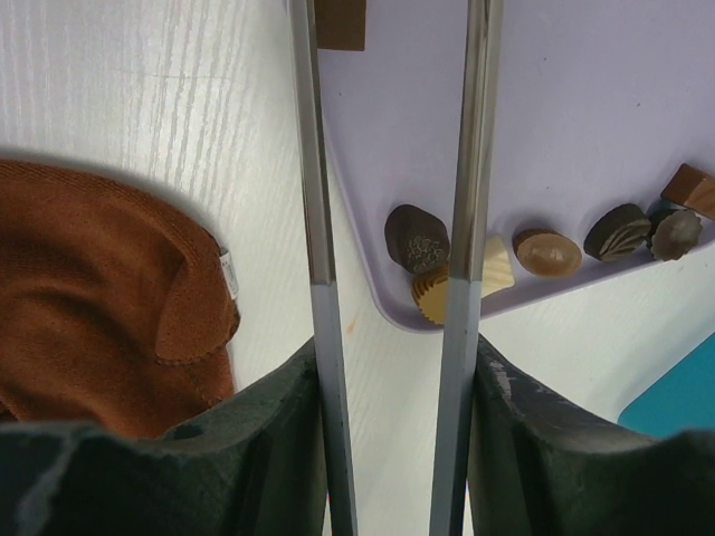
In the left-right direction, how far is the reddish-brown cloth at (82,313) from the fingers?
Options: left by 6 in | right by 6 in
left by 6 in
What distance is the lilac tray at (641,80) from the robot's fingertips?
Options: 5 in | 7 in
7 in
Estimate the distance from the camera to the reddish-brown cloth at (82,313).
Options: 9 in | 4 in
9 in
